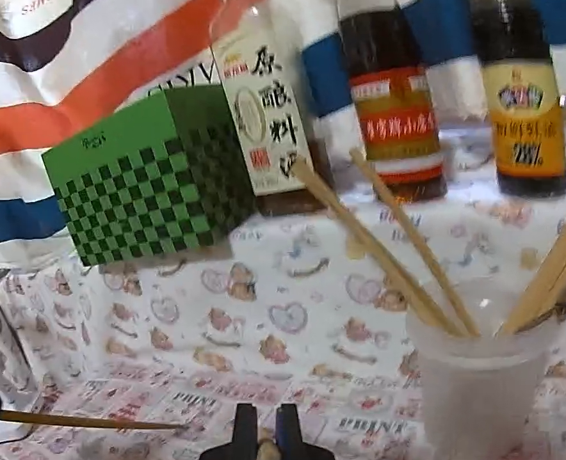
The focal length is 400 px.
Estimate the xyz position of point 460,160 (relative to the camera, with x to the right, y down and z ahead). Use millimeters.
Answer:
(166, -72, 342)

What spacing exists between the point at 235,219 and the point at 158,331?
0.156 m

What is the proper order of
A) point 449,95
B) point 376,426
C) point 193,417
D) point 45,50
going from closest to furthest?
point 376,426
point 449,95
point 193,417
point 45,50

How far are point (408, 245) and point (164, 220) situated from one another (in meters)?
0.193

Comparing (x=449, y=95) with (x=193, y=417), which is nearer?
(x=449, y=95)

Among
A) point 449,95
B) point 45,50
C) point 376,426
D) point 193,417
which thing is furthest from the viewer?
point 45,50

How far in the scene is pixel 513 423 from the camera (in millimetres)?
195

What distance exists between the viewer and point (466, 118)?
286 mm

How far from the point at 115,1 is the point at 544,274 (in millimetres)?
435

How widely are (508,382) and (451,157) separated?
0.226 meters

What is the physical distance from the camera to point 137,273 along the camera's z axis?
0.376 metres

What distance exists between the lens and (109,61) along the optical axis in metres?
0.364

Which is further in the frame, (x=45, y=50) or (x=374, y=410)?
(x=45, y=50)

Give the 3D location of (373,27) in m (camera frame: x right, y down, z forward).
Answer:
(0.068, -0.157, 0.264)

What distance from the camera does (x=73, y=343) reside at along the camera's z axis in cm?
47.6

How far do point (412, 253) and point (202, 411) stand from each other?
0.748 ft

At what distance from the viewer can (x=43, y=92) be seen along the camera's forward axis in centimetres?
40.5

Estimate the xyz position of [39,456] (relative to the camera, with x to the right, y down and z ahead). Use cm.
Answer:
(-24.4, 21.1, 28.3)

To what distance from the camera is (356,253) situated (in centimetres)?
29.1

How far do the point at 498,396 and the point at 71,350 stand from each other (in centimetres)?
53.1

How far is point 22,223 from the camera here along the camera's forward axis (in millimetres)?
448

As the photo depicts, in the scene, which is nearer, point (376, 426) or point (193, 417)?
point (376, 426)

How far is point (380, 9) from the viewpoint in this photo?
0.853 ft
